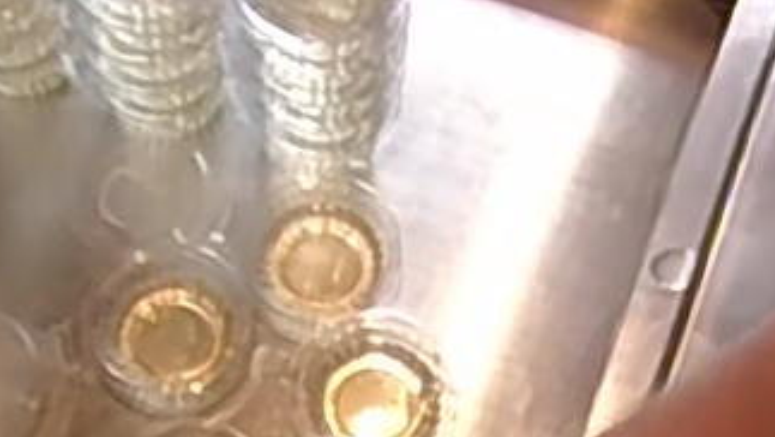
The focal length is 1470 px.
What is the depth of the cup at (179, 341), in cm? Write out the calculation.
Endpoints: (83, 328), (254, 328)
Actual size: about 6.2 cm
Apparent size = 254 - 83 = 171 px
Distance from the camera = focal length * actual size / apparent size = 1470 * 6.2 / 171 = 53.3 cm
